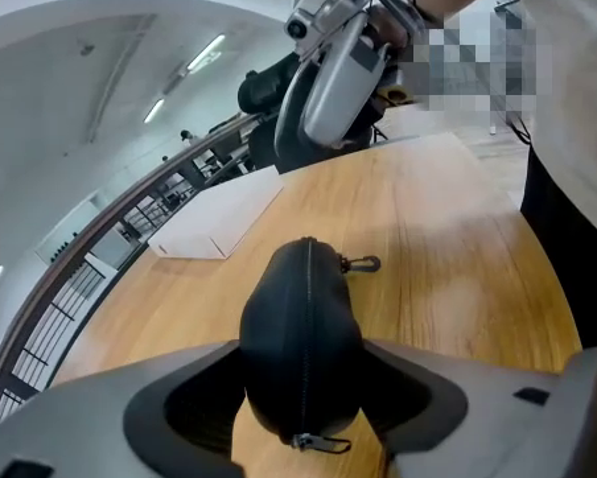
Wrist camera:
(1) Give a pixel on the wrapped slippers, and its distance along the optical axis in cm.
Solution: no wrapped slippers in this image
(2) Is the spot at pixel (148, 333) further back in the scene than the spot at pixel (451, 229)? Answer yes or no.
Solution: yes
(3) If I'm looking through this camera, how far away is the spot at pixel (476, 312)?
Solution: 11.6 centimeters
